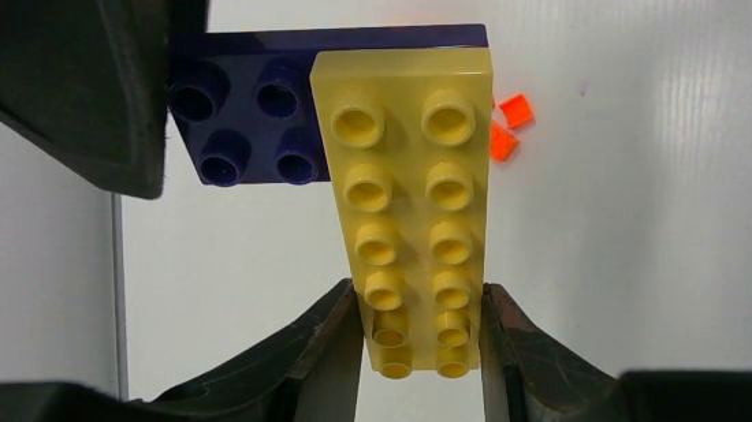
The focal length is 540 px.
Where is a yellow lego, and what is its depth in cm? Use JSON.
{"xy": [402, 114], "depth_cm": 9.6}
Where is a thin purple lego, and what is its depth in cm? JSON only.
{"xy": [241, 96], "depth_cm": 10.3}
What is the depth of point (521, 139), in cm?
32.3
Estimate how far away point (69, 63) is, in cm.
8.0
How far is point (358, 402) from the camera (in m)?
0.404
